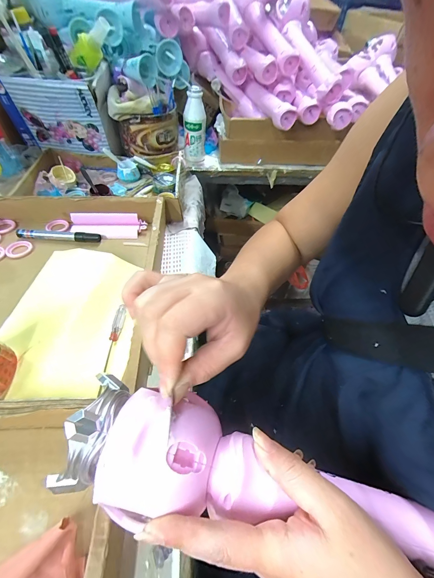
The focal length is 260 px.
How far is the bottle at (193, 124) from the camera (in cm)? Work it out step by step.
Opposite edges: (194, 85), (194, 163)
True span across the view ≈ 18.0 cm
Apparent span = 163 - 85 = 78 px
Distance = focal length × true span / apparent span = 260 × 18.0 / 78 = 60.0 cm
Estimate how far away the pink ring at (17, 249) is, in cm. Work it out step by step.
Opposite edges: (5, 254), (33, 246)
True span across the view ≈ 4.7 cm
Apparent span = √((33 - 5)² + (254 - 246)²) = 29 px
Distance = focal length × true span / apparent span = 260 × 4.7 / 29 = 42.1 cm
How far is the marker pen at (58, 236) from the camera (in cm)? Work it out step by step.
Opposite edges: (16, 233), (101, 239)
True span across the view ≈ 14.4 cm
Apparent span = √((101 - 16)² + (239 - 233)²) = 85 px
Distance = focal length × true span / apparent span = 260 × 14.4 / 85 = 44.0 cm
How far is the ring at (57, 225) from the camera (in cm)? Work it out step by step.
Opposite edges: (45, 226), (69, 227)
True span across the view ≈ 4.3 cm
Apparent span = √((69 - 45)² + (227 - 226)²) = 24 px
Distance = focal length × true span / apparent span = 260 × 4.3 / 24 = 46.6 cm
